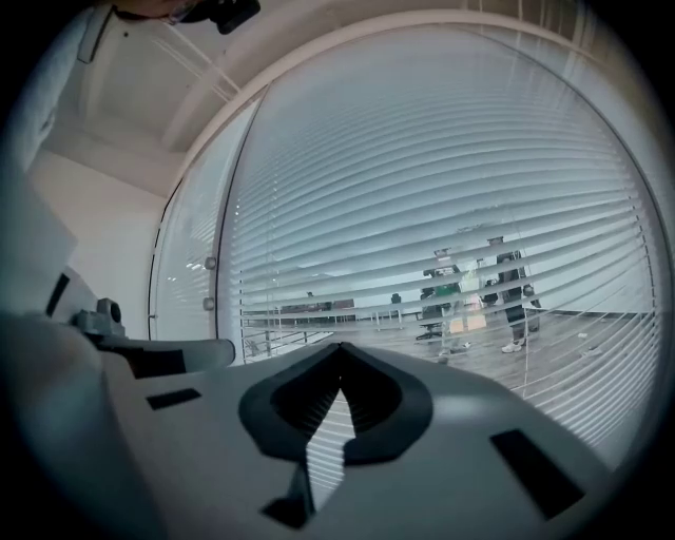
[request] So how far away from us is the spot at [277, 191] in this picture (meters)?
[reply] It's 0.318 meters away.
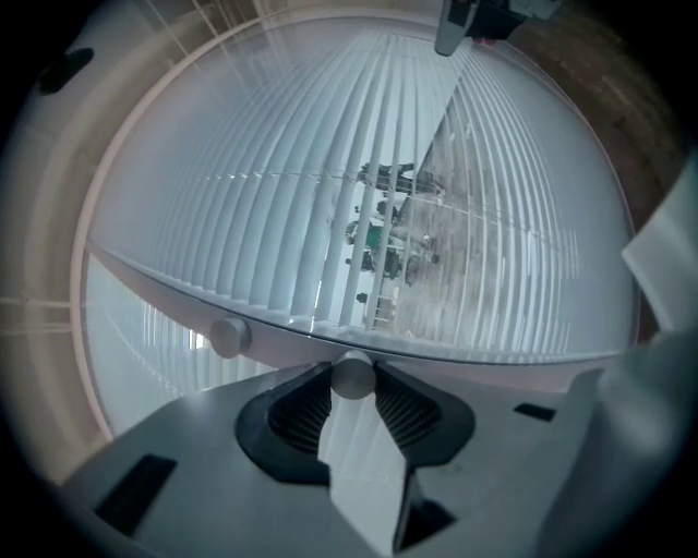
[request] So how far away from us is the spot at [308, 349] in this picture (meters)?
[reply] It's 0.119 meters away.
